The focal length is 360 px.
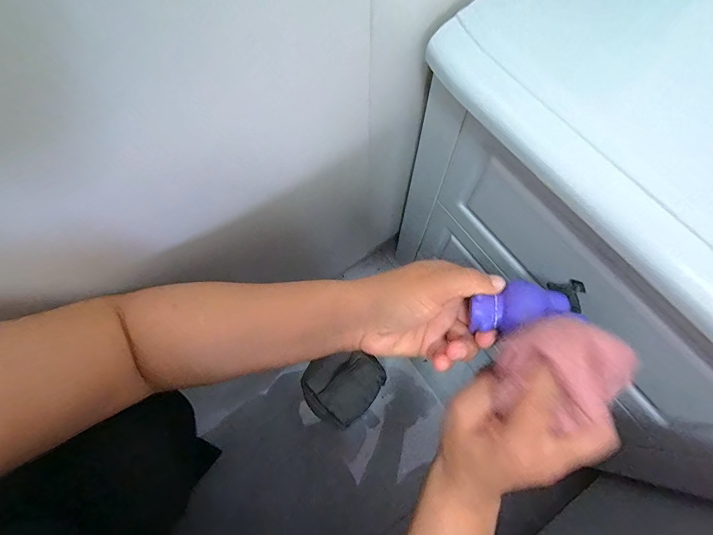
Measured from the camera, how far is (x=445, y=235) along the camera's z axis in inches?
19.55

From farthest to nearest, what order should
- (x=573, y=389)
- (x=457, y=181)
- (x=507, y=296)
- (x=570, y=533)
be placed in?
(x=570, y=533)
(x=457, y=181)
(x=507, y=296)
(x=573, y=389)

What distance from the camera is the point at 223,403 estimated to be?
648 millimetres

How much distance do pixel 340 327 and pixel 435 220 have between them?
10.65 inches

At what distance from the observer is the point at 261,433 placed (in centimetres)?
67.0

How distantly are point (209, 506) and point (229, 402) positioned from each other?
0.174 m

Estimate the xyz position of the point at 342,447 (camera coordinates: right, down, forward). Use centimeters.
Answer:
(-2.6, 34.0, 68.6)

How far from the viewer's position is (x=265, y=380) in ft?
2.213

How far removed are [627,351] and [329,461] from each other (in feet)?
1.951

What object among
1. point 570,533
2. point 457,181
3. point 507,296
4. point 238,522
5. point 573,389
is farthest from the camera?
point 238,522

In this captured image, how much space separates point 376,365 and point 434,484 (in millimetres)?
264

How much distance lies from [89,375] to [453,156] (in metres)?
0.368

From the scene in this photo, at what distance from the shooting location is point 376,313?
26.7 cm

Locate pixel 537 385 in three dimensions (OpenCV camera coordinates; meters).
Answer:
(0.112, 0.073, 0.225)

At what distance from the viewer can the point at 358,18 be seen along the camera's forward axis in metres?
0.280

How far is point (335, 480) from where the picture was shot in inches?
26.34

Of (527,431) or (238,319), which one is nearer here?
(527,431)

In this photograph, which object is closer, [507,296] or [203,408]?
[507,296]

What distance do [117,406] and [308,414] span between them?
44.8 cm

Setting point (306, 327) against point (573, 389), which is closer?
point (573, 389)

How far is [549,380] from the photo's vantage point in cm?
21.9

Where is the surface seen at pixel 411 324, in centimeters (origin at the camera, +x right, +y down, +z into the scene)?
(3.9, 4.1, 26.3)

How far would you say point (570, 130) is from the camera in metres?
0.337
